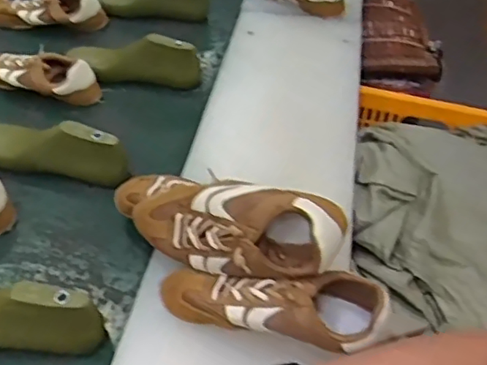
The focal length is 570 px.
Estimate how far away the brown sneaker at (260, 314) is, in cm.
63.5
